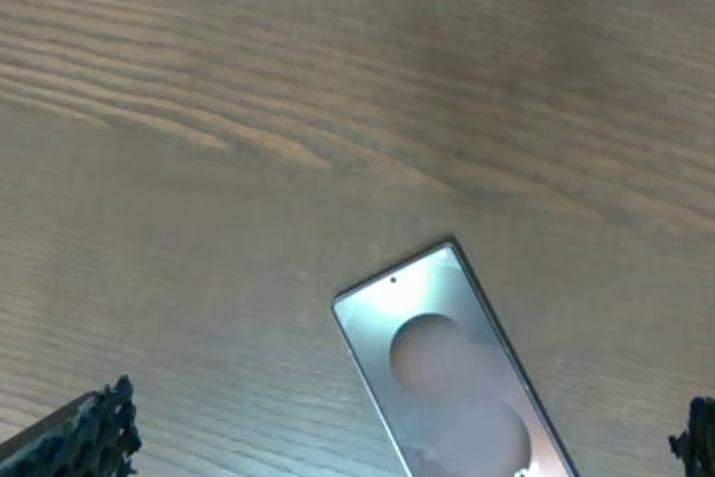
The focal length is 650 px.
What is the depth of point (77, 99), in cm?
39.2
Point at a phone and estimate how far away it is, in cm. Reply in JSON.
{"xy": [489, 467], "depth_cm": 35.2}
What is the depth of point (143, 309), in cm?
36.9
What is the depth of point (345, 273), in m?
0.37
